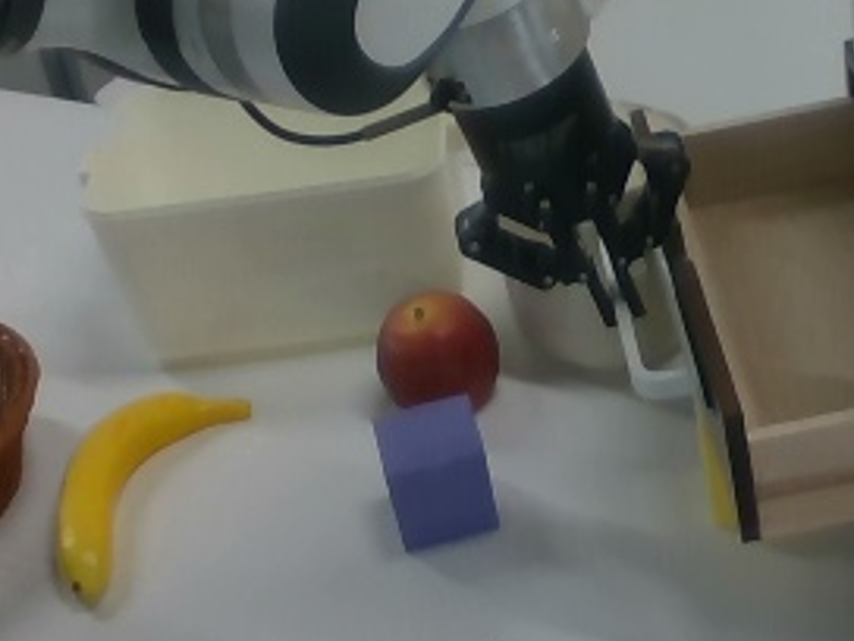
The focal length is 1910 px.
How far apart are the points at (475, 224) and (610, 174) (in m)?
0.075
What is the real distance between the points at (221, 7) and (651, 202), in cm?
28.2
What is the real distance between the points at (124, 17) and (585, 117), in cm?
22.6
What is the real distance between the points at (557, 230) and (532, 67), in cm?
12.0
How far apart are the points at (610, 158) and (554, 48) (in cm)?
9.3
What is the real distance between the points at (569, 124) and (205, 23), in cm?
19.8
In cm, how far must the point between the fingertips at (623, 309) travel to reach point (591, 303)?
2.4
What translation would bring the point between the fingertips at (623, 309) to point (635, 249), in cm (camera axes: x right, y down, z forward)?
0.7, -3.2, -3.4
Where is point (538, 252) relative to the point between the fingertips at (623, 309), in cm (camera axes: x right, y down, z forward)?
-4.5, -3.0, -3.0
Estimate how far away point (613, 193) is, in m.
0.985
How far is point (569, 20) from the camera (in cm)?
89.9
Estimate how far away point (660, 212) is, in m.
0.998
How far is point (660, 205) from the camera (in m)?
0.995
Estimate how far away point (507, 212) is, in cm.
97.8
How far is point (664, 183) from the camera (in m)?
0.987
